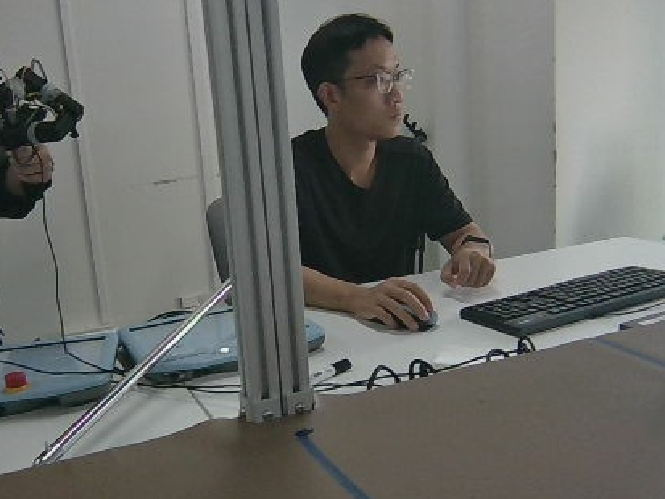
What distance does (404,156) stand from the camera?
1716mm

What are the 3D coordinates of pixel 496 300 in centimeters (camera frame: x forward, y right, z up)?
(142.2, 30.2, -9.4)

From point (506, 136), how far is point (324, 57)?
4.400 ft

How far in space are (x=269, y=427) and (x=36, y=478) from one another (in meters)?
0.21

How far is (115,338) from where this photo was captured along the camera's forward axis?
47.25 inches

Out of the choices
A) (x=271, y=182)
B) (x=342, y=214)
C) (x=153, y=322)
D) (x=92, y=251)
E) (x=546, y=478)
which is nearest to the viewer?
(x=546, y=478)

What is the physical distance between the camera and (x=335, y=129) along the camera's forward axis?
1.63 meters

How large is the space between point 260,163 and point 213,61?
96 millimetres

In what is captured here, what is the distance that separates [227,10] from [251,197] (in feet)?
0.53

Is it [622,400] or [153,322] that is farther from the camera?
[153,322]

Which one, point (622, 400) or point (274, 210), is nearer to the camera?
point (274, 210)

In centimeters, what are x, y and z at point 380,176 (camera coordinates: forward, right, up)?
(168.2, 10.6, 16.3)

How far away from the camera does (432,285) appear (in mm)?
1555

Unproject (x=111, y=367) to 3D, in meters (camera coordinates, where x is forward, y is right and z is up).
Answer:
(1.076, -0.324, -0.174)

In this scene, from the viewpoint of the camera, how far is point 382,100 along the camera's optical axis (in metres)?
1.55

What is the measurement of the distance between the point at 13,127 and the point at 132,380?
505 mm

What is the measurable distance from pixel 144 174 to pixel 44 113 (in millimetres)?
1472

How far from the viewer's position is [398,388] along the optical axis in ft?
2.57

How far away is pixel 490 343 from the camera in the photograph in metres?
1.20

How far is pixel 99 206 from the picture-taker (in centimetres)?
259.5

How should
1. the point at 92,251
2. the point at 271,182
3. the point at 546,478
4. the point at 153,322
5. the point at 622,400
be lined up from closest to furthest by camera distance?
1. the point at 546,478
2. the point at 271,182
3. the point at 622,400
4. the point at 153,322
5. the point at 92,251

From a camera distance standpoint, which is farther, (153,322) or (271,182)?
(153,322)

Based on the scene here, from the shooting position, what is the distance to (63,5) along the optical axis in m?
2.44
